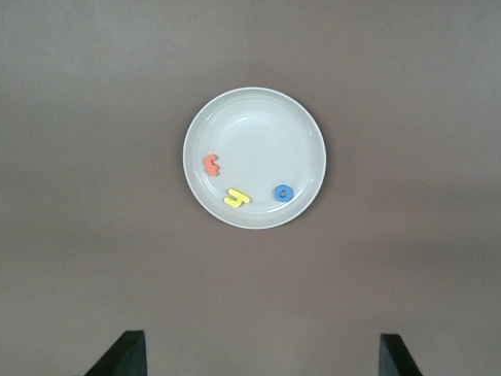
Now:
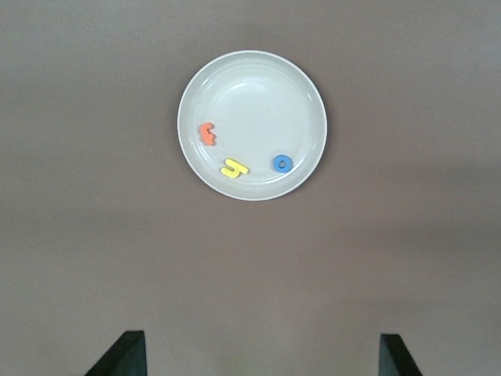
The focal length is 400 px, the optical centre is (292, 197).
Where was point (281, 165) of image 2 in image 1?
[282, 194]
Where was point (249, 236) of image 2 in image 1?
[251, 263]
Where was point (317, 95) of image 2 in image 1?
[316, 129]
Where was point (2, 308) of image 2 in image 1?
[5, 335]
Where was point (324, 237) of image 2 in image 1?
[324, 264]
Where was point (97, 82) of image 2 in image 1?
[107, 116]
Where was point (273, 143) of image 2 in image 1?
[274, 174]
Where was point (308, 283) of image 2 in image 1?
[308, 310]
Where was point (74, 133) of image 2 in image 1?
[83, 164]
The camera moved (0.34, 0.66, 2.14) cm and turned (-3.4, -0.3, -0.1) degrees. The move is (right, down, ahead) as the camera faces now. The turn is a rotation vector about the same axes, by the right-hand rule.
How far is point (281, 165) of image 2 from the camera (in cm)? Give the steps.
In image 1: (282, 194)
Lens distortion: small
Corrected for the turn = (282, 194) rotated by (3.4, 0.3, 0.1) degrees = (284, 170)
Shift in y = 170 - 165 = 5 px, too small to triangulate
Depth ~ 56.2 cm
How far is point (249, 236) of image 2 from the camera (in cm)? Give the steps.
In image 1: (251, 263)
Lens distortion: small
Corrected for the turn = (251, 263) rotated by (3.4, 0.3, 0.1) degrees = (253, 239)
Shift in x = 253 - 249 = 4 px, too small to triangulate
Depth ~ 60.3 cm
